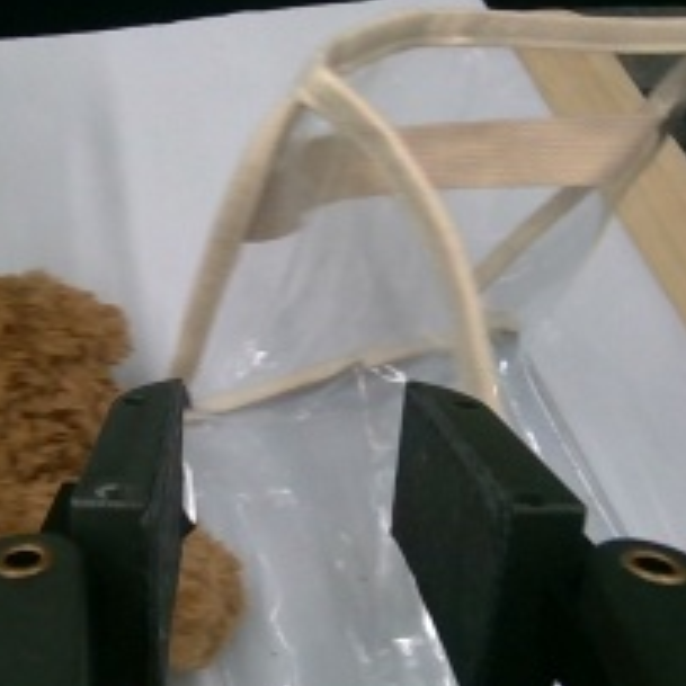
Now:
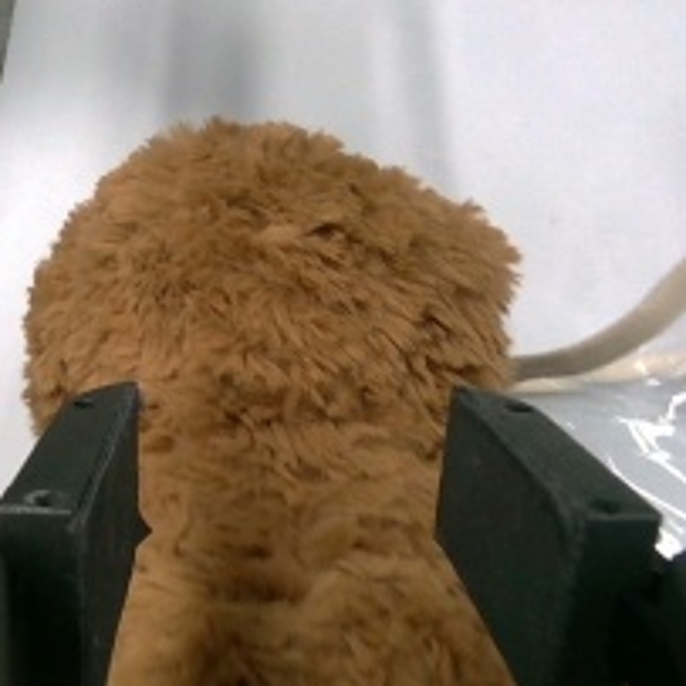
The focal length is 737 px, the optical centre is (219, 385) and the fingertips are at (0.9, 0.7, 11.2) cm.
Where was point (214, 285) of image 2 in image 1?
out of view
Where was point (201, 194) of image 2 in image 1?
out of view
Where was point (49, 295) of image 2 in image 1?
out of view
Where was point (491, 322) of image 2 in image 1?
[89, 377]
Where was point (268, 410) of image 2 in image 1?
out of view
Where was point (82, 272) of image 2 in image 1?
out of view
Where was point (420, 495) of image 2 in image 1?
[7, 505]
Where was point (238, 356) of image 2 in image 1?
out of view
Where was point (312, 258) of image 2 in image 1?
out of view
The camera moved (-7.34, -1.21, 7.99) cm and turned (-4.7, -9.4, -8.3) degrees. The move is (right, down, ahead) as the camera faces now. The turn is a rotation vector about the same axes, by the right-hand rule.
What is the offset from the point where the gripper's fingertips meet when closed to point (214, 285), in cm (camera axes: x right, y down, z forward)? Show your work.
In image 1: out of view, so can't triangulate
Depth by eye ≈ 16.0 cm
Right of the camera = (x − centre x) × depth ÷ focal length = (214 − 219) × 16.0 ÷ 737 = -0.1 cm
Down from the camera = (y − centre y) × depth ÷ focal length = (285 − 385) × 16.0 ÷ 737 = -2.2 cm
From the fingertips = (right, down, depth) − fingertips = (-0.1, -2.2, 16.0) − (0.9, 0.7, 11.2) = (-1.0, -2.9, 4.8) cm
Between the fingers? no
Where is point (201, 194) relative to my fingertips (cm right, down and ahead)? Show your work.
In image 1: out of view, so can't triangulate
Depth by eye ≈ 17.0 cm
Right of the camera = (x − centre x) × depth ÷ focal length = (201 − 219) × 17.0 ÷ 737 = -0.4 cm
Down from the camera = (y − centre y) × depth ÷ focal length = (194 − 385) × 17.0 ÷ 737 = -4.4 cm
From the fingertips = (right, down, depth) − fingertips = (-0.4, -4.4, 17.0) − (0.9, 0.7, 11.2) = (-1.3, -5.1, 5.8) cm
Between the fingers? no
